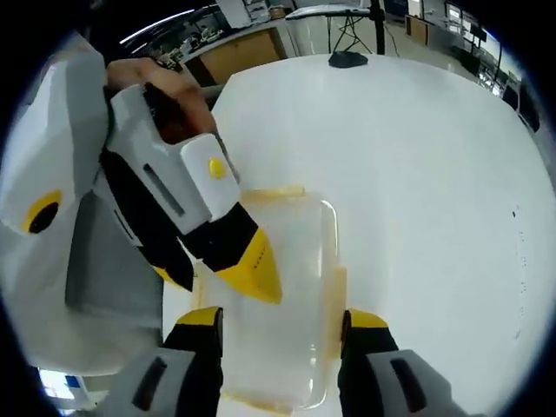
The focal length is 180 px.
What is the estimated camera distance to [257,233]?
0.285 ft

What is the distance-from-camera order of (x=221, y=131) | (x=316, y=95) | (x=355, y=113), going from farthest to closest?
(x=221, y=131) > (x=316, y=95) > (x=355, y=113)

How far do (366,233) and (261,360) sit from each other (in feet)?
0.614

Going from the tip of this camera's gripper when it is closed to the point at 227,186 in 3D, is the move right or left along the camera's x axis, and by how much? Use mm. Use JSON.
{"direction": "left", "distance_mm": 31}

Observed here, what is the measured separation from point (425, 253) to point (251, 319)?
0.686 feet

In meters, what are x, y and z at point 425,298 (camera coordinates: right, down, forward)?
(0.156, 0.082, 0.137)

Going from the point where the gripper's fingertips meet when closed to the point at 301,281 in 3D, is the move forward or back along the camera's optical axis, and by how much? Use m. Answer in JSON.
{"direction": "forward", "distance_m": 0.057}

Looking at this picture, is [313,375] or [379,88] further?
[379,88]

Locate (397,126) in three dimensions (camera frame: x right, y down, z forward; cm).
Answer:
(18.2, -14.7, 21.0)

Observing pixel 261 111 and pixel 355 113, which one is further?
pixel 261 111

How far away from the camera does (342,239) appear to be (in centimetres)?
18.7

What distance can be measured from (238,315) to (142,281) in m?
0.189

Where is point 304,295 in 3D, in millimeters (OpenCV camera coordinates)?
(26, 77, 179)

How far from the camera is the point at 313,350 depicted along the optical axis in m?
0.156

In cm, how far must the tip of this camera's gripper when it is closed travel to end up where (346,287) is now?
7.2

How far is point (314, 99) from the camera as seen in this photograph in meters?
0.272

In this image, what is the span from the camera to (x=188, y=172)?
0.054m

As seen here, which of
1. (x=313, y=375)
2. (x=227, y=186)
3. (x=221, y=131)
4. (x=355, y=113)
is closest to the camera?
(x=227, y=186)

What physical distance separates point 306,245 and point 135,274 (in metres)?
0.279

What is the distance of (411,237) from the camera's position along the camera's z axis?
0.534 ft

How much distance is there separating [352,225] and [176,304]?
0.260m

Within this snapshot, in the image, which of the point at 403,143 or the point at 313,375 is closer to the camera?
the point at 313,375

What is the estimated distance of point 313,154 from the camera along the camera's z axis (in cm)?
23.2

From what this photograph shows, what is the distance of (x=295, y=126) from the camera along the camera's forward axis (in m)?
0.260

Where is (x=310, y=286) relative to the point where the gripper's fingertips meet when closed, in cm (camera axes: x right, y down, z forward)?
(2.1, 1.2, 5.3)

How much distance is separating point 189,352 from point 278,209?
184 millimetres

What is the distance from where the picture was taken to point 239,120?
0.308m
